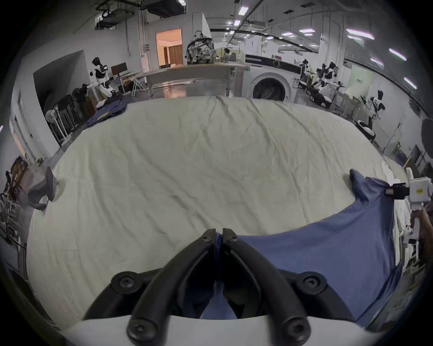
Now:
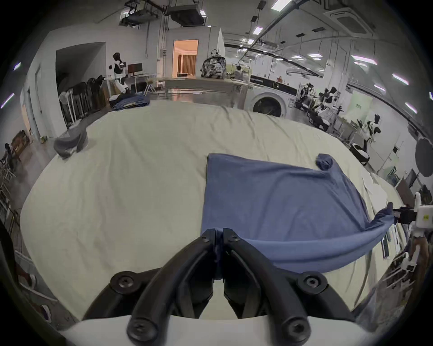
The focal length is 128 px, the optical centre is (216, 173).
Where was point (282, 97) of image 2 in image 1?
[285, 77]
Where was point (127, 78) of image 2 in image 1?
[113, 81]
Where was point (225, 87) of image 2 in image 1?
[217, 73]
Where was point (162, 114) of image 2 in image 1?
[139, 123]
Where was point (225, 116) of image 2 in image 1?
[223, 111]
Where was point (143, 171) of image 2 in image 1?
[115, 239]
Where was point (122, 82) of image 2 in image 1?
[107, 86]
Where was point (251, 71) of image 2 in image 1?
[245, 50]
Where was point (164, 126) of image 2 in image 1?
[138, 144]
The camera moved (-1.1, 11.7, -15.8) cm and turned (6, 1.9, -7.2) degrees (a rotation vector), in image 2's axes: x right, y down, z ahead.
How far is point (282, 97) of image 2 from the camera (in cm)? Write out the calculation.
Match in image 1: (285, 77)
Lens distortion: too large to triangulate
Depth ≈ 114.2 cm
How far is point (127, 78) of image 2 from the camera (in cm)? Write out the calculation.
Match in image 1: (113, 81)
Lens distortion: too large to triangulate
Depth ≈ 319.6 cm
